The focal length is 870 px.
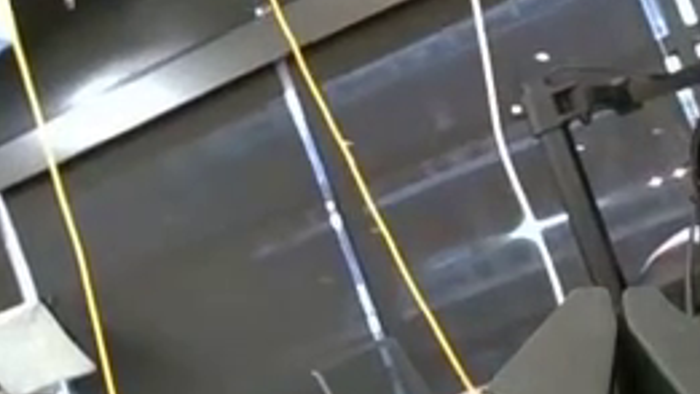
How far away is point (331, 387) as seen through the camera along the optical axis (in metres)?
2.882

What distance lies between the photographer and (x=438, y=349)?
2.767 meters

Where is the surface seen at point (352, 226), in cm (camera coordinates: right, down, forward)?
(2.1, 9.5, 287.2)

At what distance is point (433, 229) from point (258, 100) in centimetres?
73.0

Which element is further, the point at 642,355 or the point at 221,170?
the point at 221,170

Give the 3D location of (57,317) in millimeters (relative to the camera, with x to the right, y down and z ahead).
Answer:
(-978, 412, 3218)

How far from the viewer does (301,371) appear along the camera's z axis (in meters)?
2.918

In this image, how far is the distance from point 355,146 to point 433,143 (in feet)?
0.863

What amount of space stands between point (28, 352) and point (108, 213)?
55.7 cm

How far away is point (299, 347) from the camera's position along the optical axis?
9.601 ft

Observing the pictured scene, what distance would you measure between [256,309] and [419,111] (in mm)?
850

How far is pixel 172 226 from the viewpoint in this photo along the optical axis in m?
3.088

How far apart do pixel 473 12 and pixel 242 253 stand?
1.102 metres

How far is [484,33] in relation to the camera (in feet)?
9.027

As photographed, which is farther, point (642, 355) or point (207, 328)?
point (207, 328)

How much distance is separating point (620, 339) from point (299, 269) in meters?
2.865

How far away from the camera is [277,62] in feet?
9.744

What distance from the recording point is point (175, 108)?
309.9 centimetres

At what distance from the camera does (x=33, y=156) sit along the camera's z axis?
3249 mm

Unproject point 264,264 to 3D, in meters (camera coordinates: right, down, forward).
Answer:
(-0.267, 0.220, 2.975)
